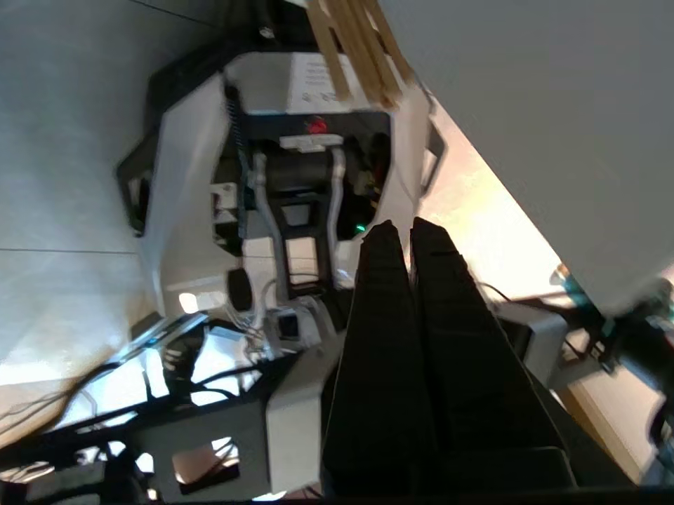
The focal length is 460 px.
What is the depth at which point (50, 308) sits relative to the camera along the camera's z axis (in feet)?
3.800

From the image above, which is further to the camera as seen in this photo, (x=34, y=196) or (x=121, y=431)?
(x=34, y=196)

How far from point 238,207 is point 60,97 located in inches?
13.44

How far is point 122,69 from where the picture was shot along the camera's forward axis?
803 mm

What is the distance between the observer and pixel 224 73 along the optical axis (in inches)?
23.87

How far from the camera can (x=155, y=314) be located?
50.23 inches

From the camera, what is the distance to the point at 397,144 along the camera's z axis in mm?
811

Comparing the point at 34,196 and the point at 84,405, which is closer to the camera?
the point at 34,196

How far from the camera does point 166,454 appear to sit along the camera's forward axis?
1.308ft

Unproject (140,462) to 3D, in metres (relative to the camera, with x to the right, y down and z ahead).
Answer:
(-0.164, 0.176, 0.391)

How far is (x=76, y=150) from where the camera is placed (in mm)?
879

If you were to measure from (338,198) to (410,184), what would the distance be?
0.484ft

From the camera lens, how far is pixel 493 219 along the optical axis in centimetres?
149.7

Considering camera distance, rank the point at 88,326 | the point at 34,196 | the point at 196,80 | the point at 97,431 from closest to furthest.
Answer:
the point at 97,431
the point at 196,80
the point at 34,196
the point at 88,326

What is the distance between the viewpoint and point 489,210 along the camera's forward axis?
1456mm

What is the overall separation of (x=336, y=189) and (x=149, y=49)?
0.391 metres

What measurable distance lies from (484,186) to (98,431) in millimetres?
1222

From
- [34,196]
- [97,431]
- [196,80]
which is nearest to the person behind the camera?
[97,431]

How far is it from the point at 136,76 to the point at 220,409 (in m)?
0.658

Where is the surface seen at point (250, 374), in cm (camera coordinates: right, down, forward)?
(-8.0, 11.3, 43.0)

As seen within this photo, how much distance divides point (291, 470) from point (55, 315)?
985 mm

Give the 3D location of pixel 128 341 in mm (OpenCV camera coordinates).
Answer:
(-594, 257, 1347)

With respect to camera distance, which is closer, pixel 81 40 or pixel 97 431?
pixel 97 431
